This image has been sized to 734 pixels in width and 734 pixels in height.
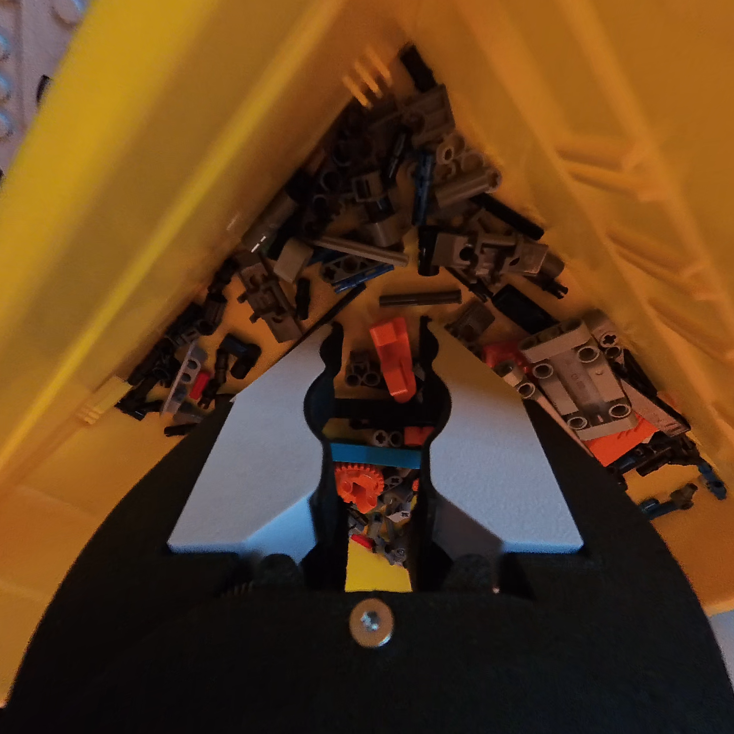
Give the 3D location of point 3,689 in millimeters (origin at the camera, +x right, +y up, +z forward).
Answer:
(-106, -95, 118)

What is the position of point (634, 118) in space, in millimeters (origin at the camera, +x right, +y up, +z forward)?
(36, 34, 49)

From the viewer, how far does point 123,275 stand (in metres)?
0.060

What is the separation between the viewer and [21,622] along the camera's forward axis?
12.7cm

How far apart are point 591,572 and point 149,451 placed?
183 mm

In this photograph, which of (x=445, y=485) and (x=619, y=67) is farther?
(x=445, y=485)

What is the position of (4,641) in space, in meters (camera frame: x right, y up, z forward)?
(-0.110, -0.084, 0.123)

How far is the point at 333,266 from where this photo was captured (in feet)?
0.428

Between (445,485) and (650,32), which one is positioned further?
(445,485)

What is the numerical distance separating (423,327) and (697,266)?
76mm

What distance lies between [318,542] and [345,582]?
165mm

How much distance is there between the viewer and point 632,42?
0.133 ft

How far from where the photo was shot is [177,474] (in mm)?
78

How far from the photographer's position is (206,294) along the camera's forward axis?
0.145m

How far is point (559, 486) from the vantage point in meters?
0.072

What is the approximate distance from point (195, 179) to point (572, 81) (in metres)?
0.056

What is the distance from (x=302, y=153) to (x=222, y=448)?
76 mm

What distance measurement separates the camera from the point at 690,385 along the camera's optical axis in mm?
111

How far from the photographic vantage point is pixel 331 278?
13.4 centimetres

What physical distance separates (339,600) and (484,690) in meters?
0.020
